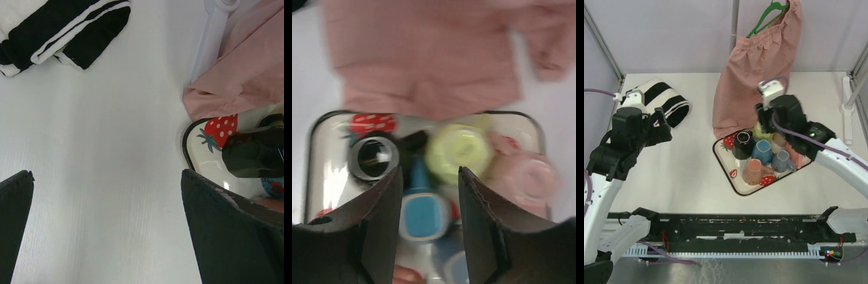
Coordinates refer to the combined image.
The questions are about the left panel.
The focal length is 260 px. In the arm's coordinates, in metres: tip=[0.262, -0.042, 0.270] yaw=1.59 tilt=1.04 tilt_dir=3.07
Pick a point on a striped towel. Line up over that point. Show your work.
Striped towel: pixel (43, 29)
Where the gripper would land: (83, 179)
Error right in the picture ~ -0.060 m
Error up in the picture ~ 0.206 m
Picture right, in the arm's axes = (cos(yaw), sin(yaw)) = (cos(1.59), sin(1.59)) = (-0.019, 1.000)
Picture up, in the arm's axes = (-sin(yaw), cos(yaw)) = (-1.000, -0.019)
Move = error right * picture right + error up * picture up = -0.060 * (-0.019, 1.000) + 0.206 * (-1.000, -0.019) = (-0.205, -0.064) m
New position = tip + move = (0.262, -0.042) + (-0.205, -0.064) = (0.057, -0.106) m
Distance to move = sqrt((-0.205)**2 + (-0.064)**2) = 0.215 m
Already lined up (within 0.02 m)? 0.215 >= 0.02, so no
